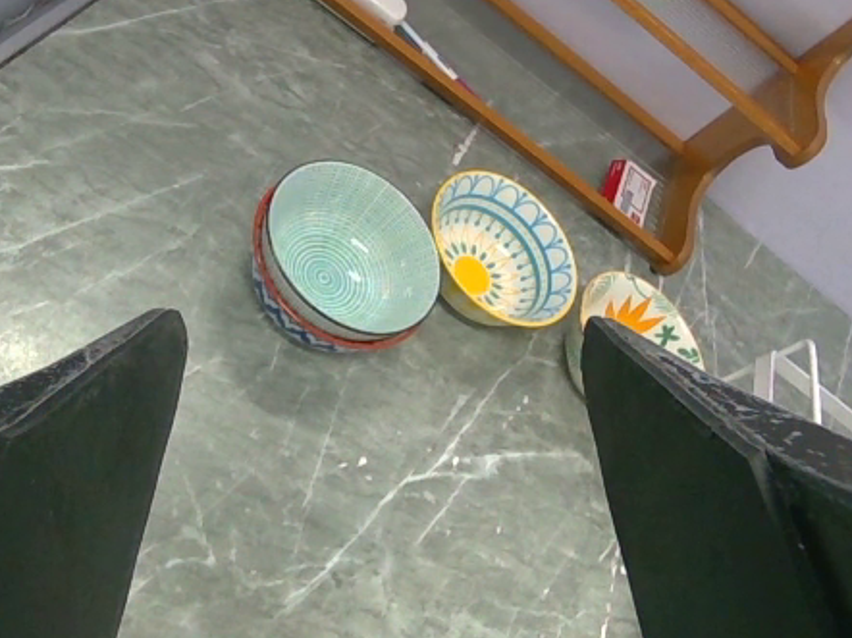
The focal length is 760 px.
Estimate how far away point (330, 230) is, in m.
0.457
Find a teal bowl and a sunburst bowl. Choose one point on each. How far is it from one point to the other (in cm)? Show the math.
Teal bowl: at (353, 247), depth ≈ 46.0 cm
Sunburst bowl: at (507, 257), depth ≈ 57.0 cm
Gap across the image ≈ 11.2 cm
Depth gap = 57.0 - 46.0 = 11.0 cm
Distance = sqrt(gap across the image^2 + depth gap^2) = sqrt(11.2^2 + 11.0^2) = 15.7 cm
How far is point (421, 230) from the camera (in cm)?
46.4
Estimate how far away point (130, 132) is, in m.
0.474
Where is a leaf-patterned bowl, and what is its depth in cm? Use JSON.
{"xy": [617, 295], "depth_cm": 58.0}
